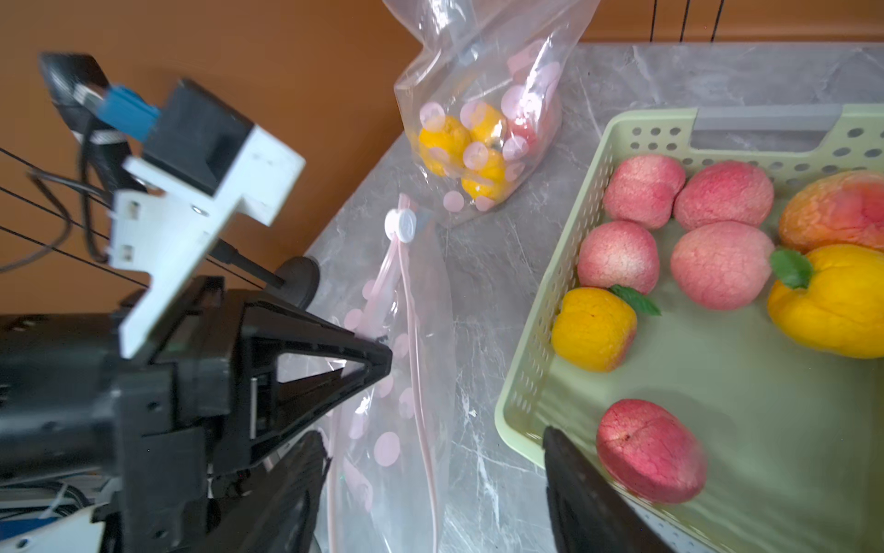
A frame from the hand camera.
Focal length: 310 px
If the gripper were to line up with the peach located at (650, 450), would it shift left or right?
right
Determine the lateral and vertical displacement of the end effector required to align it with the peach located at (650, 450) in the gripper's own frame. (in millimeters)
right by 137 mm, down by 95 mm
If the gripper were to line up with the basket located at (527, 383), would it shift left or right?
right
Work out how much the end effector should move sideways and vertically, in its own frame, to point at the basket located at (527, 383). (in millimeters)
right by 76 mm, down by 101 mm
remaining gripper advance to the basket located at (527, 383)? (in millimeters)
roughly 125 mm
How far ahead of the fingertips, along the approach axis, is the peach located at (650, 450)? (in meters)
roughly 0.067 m
